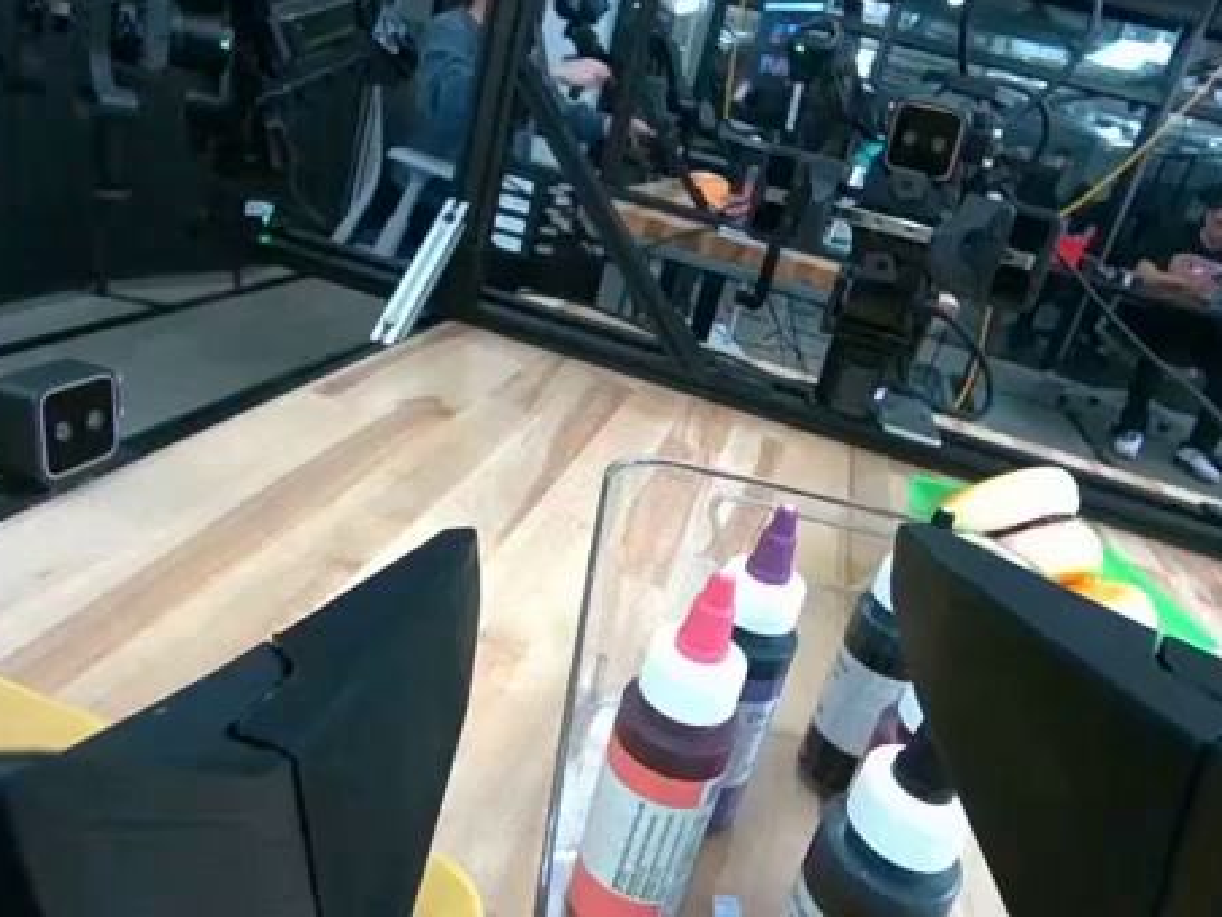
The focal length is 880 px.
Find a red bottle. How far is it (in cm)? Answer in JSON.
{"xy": [673, 732], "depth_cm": 22.2}
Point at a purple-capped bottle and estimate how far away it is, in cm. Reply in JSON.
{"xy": [764, 570], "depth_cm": 28.3}
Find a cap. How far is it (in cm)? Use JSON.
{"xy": [907, 826], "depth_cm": 20.5}
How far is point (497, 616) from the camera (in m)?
0.405
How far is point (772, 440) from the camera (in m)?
0.712
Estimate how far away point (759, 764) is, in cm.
35.3
